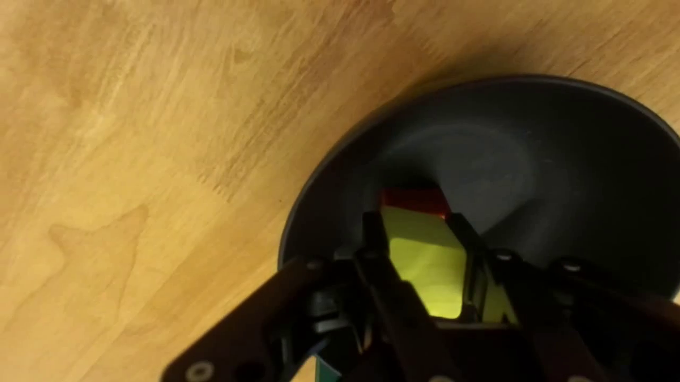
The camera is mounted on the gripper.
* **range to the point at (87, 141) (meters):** 0.202
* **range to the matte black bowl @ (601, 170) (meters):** 0.179
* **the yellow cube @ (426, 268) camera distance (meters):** 0.144
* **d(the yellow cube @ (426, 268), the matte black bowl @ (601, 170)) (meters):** 0.102
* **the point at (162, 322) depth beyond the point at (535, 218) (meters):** 0.056
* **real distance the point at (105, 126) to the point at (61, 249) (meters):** 0.093
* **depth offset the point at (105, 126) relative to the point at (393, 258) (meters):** 0.054
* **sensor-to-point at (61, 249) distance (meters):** 0.237
